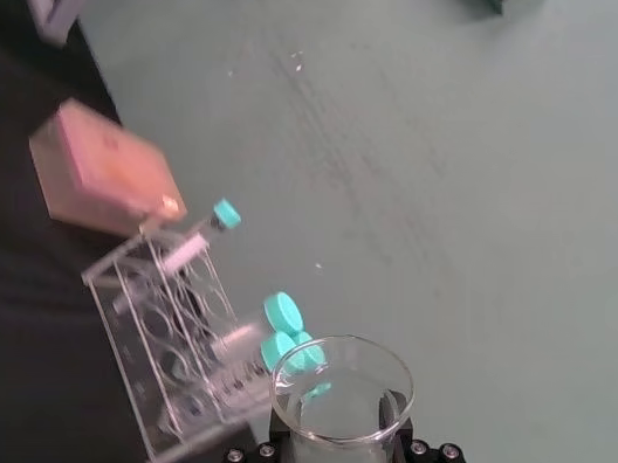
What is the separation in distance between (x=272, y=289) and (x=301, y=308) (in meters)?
0.061

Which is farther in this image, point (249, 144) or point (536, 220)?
point (249, 144)

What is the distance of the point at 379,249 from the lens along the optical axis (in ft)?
2.311

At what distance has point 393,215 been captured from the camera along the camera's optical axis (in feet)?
2.314

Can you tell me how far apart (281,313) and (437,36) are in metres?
0.575

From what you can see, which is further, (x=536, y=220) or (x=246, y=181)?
(x=246, y=181)

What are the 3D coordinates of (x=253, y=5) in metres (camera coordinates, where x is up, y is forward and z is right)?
(0.424, 0.874, -0.104)

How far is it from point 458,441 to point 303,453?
57.5 cm

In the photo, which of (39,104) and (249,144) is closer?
(39,104)

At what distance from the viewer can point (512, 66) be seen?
0.675m

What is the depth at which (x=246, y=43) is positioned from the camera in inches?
34.05

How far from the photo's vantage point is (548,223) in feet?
2.047

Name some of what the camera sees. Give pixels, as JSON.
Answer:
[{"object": "beaker", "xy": [341, 396]}]

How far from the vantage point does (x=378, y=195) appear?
71.9 cm

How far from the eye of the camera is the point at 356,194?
0.734 m

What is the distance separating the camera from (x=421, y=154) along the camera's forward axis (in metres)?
0.704

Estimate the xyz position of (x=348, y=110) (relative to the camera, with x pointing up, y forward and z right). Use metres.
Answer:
(0.198, 0.763, 0.064)

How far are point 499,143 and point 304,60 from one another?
35.9 centimetres
